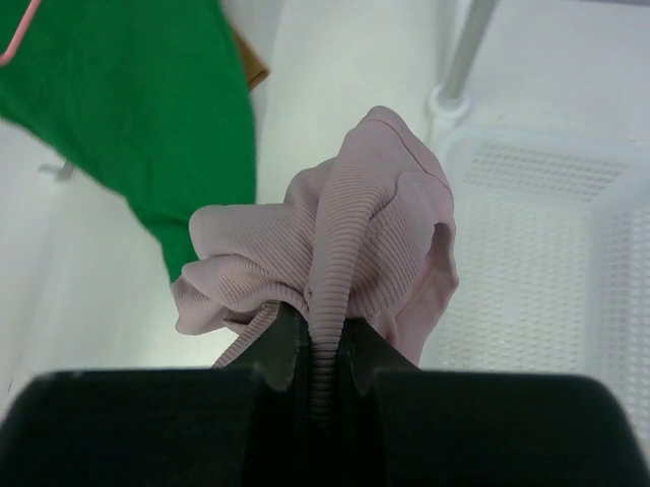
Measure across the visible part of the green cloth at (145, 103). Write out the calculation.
Actual span ~ 24.4 cm
Edges: (83, 169), (224, 21)
Apparent span = sqrt((224 - 83)**2 + (169 - 21)**2) = 204 px
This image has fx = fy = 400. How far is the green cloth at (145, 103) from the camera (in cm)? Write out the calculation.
Distance = focal length * actual span / apparent span = 400 * 24.4 / 204 = 47.8 cm
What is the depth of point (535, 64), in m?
0.564
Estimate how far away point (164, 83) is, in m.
0.475
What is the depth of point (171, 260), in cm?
51.0
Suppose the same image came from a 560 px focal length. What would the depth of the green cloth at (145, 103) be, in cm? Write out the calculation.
Distance = focal length * actual span / apparent span = 560 * 24.4 / 204 = 67.0 cm
